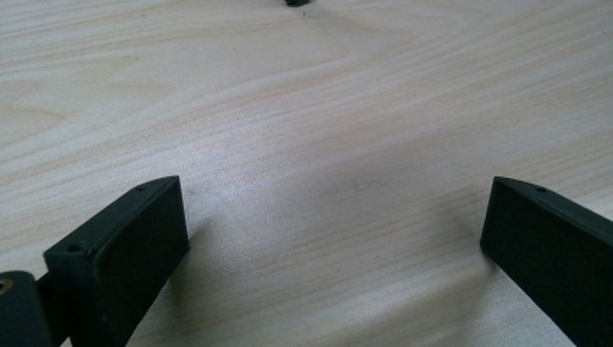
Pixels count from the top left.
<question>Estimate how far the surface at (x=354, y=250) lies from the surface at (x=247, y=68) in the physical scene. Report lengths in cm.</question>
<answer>10.7 cm</answer>
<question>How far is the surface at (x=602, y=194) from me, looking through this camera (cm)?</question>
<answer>13.6 cm</answer>
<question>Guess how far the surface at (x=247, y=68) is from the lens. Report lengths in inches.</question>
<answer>6.5 in</answer>
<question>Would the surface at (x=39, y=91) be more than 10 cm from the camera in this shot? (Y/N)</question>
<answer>Y</answer>
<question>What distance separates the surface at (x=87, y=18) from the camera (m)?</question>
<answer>0.180 m</answer>
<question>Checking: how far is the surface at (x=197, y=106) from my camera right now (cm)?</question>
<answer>15.3 cm</answer>
